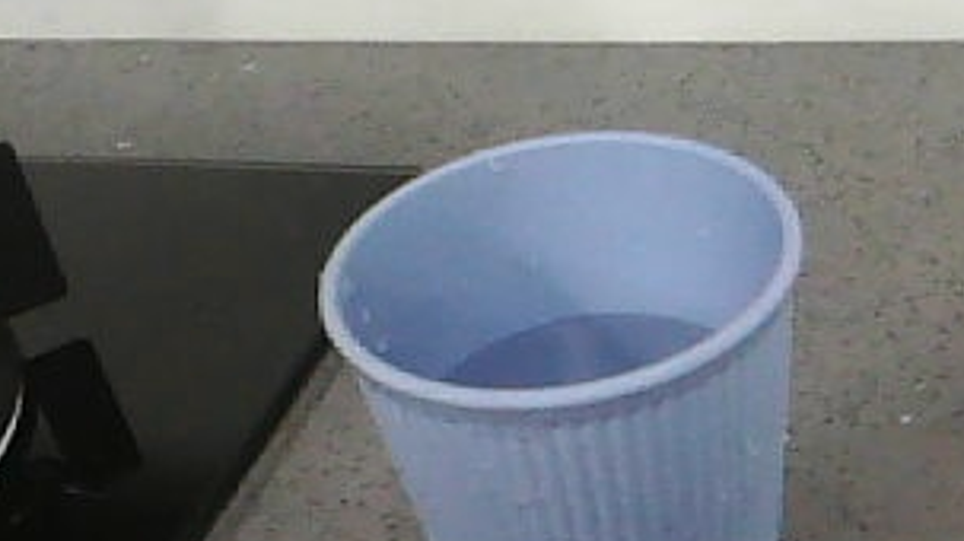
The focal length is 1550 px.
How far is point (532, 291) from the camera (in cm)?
30.5
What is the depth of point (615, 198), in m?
0.295
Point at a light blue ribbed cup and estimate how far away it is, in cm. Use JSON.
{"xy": [558, 316], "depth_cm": 30.8}
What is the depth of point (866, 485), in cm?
36.8
